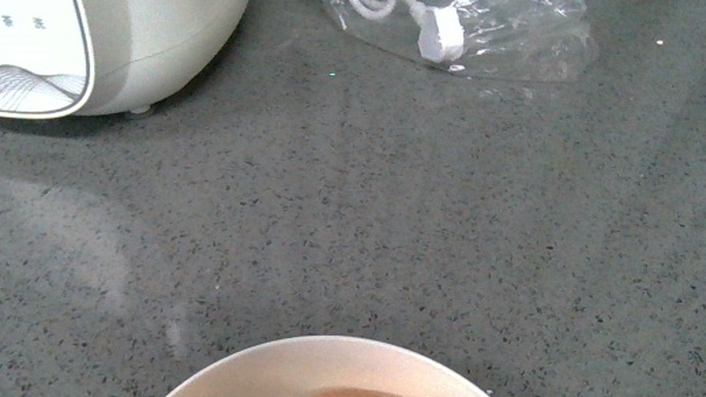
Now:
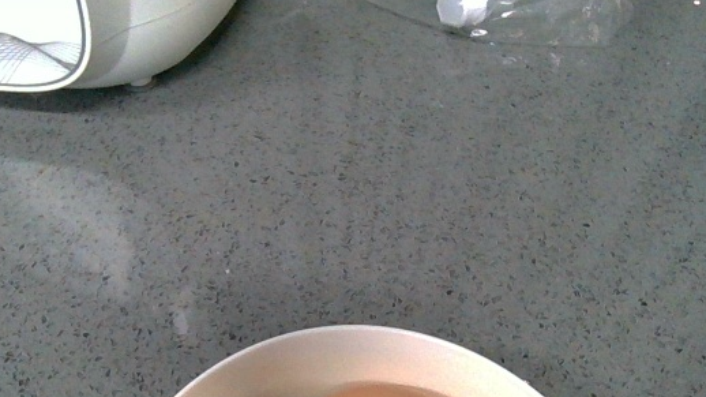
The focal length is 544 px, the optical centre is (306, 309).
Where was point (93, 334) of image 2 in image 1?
[91, 344]
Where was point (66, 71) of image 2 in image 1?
[70, 101]
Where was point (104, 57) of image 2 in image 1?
[106, 88]
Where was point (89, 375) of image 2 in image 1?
[87, 382]
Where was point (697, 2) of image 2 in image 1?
[660, 41]
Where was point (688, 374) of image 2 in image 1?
[638, 385]
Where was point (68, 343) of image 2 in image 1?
[68, 351]
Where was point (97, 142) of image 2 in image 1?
[98, 165]
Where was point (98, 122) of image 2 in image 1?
[99, 146]
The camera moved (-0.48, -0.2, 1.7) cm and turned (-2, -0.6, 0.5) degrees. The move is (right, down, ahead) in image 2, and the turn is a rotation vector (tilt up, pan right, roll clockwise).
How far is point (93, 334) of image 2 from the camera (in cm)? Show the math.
Match in image 1: (91, 344)
Lens distortion: small
Without the rotation = (91, 344) rotated by (2, 0.6, -0.5) degrees = (98, 327)
Disparity in y = 327 - 334 = -7 px, too small to triangulate
Depth ≈ 20.2 cm
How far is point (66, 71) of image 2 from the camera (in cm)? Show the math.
Match in image 1: (70, 101)
Lens distortion: small
Without the rotation = (70, 101) rotated by (2, 0.6, -0.5) degrees = (72, 82)
Disparity in y = 82 - 71 = 11 px
Pixels from centre = 82 - 309 = -227 px
Depth = (focal length · move down - pixels from centre · move ahead) / disparity = (544 · (-0.2) - (-227) · 1.7) / 11 = (-108.8 - (-385.9)) / 11 = 277.1 / 11 = 25.2 cm
